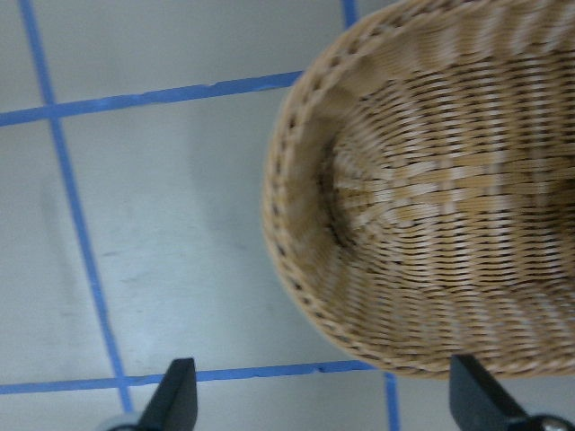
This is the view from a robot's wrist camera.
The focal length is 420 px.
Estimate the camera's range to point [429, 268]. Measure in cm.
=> ~32.6 centimeters
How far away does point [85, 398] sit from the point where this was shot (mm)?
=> ~379 millimeters
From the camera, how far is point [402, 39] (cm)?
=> ~24.4 centimeters
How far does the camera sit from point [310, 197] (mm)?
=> ~302 millimeters
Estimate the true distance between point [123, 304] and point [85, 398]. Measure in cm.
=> ~10.4 centimeters
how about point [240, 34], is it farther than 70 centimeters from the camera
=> nope
